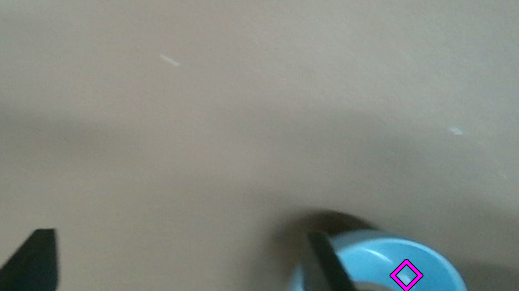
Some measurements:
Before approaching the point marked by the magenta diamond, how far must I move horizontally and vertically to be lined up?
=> Right by 0.157 meters, down by 0.085 meters.
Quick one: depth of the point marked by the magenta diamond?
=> 0.318 meters.
